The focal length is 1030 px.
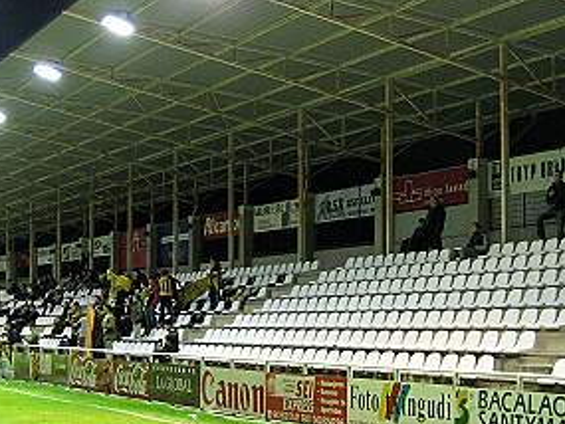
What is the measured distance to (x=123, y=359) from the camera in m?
22.6

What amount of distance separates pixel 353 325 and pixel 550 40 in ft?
24.4

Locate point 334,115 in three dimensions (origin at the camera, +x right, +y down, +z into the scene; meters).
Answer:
(1.46, -2.74, 30.06)

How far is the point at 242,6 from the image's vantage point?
21.1 metres

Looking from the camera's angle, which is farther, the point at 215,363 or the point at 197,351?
the point at 197,351

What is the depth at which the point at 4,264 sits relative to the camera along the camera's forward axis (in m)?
59.3

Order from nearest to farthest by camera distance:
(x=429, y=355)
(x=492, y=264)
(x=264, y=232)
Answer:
(x=429, y=355)
(x=492, y=264)
(x=264, y=232)

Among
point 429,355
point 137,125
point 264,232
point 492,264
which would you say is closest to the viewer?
point 429,355

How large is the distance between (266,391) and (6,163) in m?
24.5

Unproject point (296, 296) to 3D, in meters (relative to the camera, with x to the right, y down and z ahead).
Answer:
(0.36, 2.19, 26.62)

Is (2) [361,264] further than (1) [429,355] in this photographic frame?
Yes

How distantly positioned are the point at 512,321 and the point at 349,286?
23.9ft

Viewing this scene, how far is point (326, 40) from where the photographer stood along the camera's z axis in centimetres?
2317

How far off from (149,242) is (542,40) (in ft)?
81.0

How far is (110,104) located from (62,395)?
9.58 m

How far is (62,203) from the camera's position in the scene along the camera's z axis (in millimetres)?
47484

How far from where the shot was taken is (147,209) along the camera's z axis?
4691 centimetres

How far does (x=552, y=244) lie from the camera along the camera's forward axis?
71.8 ft

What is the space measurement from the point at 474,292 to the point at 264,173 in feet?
57.2

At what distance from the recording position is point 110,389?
22797mm

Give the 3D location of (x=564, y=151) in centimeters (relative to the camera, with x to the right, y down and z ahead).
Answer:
(713, -150, 2691)

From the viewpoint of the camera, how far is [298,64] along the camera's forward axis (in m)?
25.4

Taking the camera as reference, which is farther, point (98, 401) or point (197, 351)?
point (197, 351)
